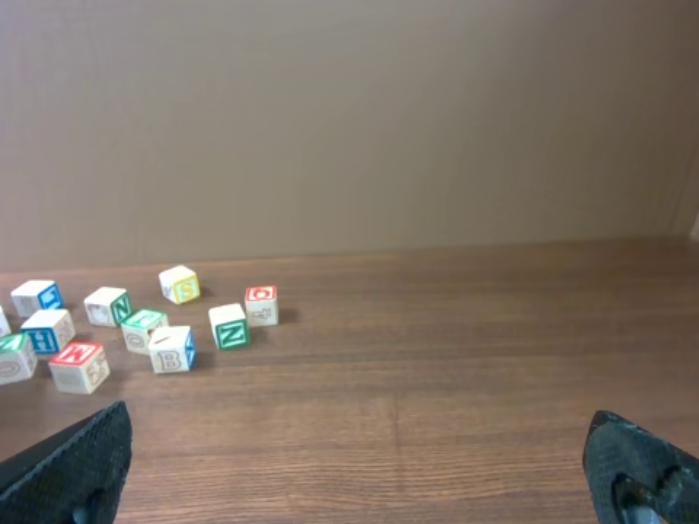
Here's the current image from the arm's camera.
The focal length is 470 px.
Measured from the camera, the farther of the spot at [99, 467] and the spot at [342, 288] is the spot at [342, 288].
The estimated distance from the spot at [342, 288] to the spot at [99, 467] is 0.465 m.
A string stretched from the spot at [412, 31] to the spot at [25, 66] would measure 0.427 m.
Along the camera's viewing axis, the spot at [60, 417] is 0.370 m out.
